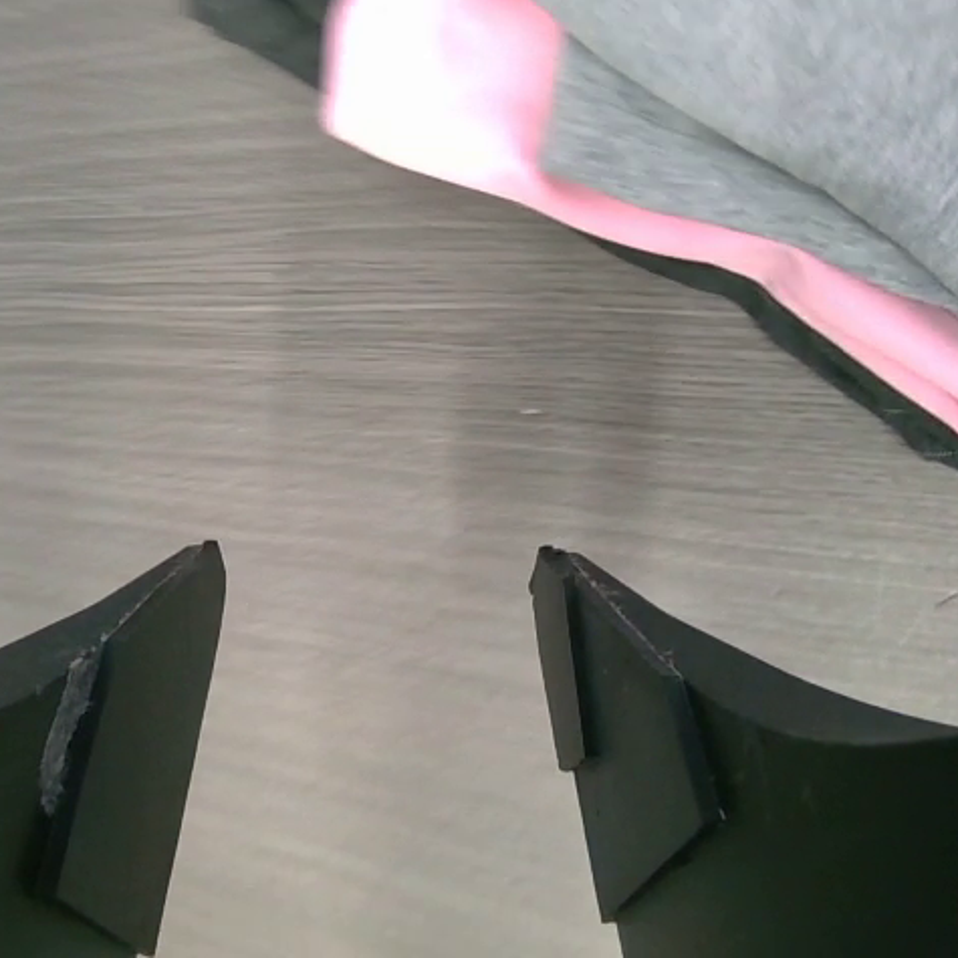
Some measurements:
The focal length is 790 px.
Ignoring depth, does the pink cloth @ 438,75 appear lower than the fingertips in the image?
no

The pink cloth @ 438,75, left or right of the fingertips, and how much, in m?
0.015 meters right

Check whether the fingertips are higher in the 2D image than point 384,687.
yes

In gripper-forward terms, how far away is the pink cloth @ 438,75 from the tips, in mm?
~150 millimeters

